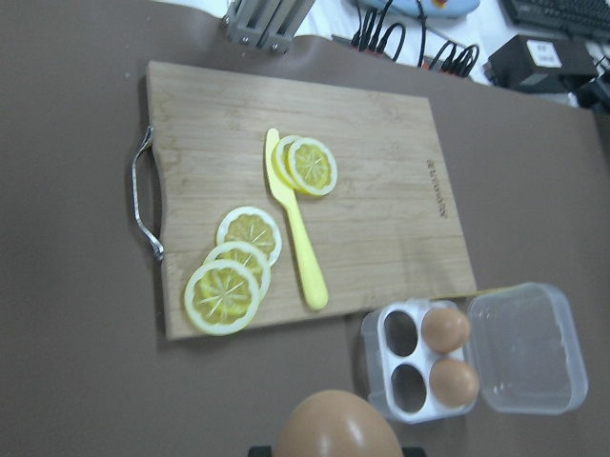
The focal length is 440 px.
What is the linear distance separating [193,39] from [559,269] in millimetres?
596

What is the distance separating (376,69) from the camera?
2.061ft

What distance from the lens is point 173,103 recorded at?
43.2 centimetres

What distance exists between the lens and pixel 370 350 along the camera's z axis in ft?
1.370

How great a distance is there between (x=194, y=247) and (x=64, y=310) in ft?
0.357

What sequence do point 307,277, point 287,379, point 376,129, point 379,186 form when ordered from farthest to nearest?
point 376,129, point 379,186, point 307,277, point 287,379

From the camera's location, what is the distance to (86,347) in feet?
1.057

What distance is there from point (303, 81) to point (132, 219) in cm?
28.2

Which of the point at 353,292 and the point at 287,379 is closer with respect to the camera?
the point at 287,379

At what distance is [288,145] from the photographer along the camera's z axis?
472 mm

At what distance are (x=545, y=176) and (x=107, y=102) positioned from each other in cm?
68.6

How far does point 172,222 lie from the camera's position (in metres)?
0.380

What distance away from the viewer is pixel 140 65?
44.6 cm

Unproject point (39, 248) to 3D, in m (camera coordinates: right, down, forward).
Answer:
(-0.201, 0.013, 0.334)

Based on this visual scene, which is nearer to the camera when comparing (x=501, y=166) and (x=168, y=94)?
(x=168, y=94)

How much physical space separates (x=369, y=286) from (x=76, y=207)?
0.284 metres

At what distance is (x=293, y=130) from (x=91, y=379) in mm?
317

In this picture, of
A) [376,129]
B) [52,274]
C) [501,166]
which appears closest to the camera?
[52,274]

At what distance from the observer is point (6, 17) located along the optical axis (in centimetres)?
40.0

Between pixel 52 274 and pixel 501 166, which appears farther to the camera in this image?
pixel 501 166

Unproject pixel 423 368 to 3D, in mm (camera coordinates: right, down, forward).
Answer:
(112, 130, 419)

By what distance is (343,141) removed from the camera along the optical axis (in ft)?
1.758

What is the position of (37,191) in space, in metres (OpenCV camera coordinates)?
(-0.212, -0.031, 0.351)
